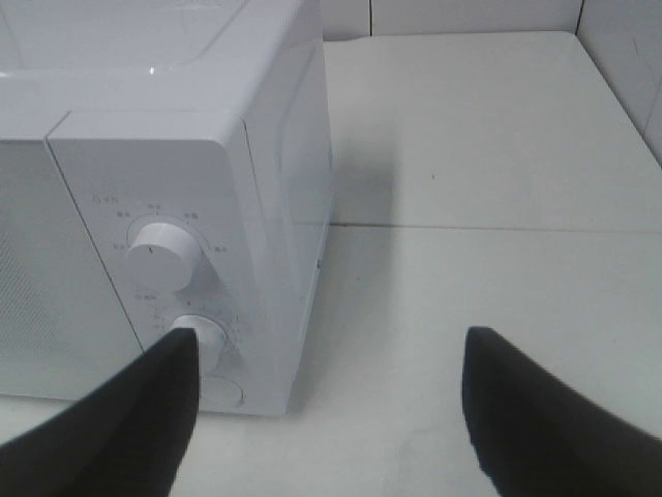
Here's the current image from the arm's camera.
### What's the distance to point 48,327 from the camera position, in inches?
about 14.3 inches

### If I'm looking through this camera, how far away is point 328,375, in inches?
about 17.3 inches

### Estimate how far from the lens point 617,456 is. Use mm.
about 70 millimetres

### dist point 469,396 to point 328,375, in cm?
about 33.6 centimetres

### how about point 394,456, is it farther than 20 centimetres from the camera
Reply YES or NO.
YES

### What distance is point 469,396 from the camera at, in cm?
about 11.7 centimetres

